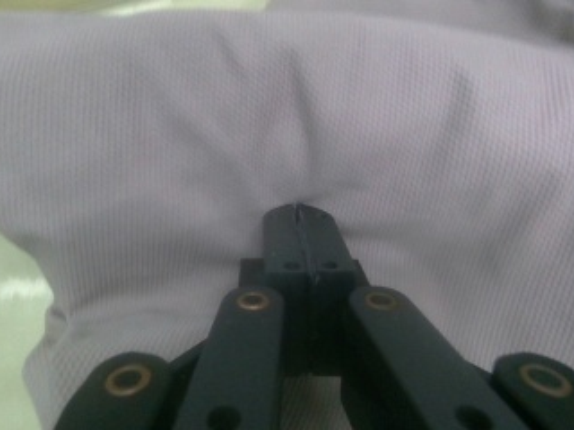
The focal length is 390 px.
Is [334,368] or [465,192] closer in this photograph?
[334,368]

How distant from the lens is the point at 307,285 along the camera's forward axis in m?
0.08

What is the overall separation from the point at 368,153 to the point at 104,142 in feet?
0.22

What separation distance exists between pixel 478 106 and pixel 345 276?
61 millimetres

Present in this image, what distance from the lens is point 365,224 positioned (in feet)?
0.37

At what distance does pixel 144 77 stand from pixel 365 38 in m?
0.06

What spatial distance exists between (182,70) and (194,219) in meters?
0.04

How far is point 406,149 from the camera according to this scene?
0.11 meters

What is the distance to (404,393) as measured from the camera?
0.176 ft

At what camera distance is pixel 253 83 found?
10.2 cm

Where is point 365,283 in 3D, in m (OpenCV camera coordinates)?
(0.016, 0.014, 0.082)

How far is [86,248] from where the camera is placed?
0.298ft

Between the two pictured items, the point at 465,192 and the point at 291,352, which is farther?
the point at 465,192

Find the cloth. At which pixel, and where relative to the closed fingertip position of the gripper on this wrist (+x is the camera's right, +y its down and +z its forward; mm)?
(253,135), offset (-10, -29, -10)

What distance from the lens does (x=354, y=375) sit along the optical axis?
73mm

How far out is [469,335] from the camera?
0.378 feet

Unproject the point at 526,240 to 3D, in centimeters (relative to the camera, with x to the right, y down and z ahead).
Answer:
(6.3, 0.7, 10.7)

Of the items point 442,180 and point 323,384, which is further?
point 442,180
